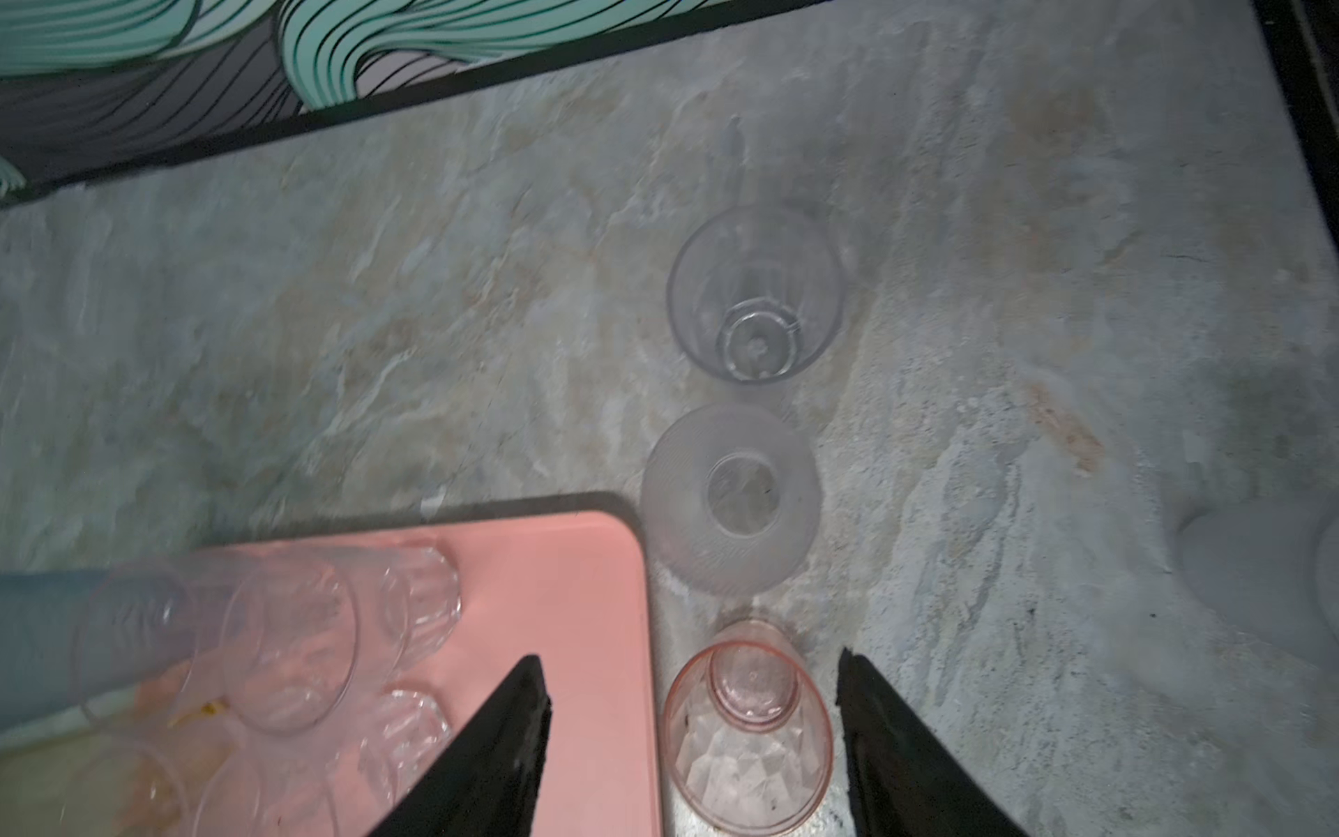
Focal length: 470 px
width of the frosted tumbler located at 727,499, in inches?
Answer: The frosted tumbler located at 727,499 is approximately 4.5 inches in width.
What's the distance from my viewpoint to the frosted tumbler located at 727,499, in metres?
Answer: The frosted tumbler located at 727,499 lies at roughly 0.302 metres from the camera.
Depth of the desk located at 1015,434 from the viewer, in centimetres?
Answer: Along the camera's viewing axis, the desk located at 1015,434 is 28.2 centimetres out.
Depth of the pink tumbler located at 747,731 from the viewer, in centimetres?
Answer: The pink tumbler located at 747,731 lies at roughly 21.6 centimetres from the camera.
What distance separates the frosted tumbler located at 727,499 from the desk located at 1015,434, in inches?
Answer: Going straight from the frosted tumbler located at 727,499 to the desk located at 1015,434 covers 6.9 inches.
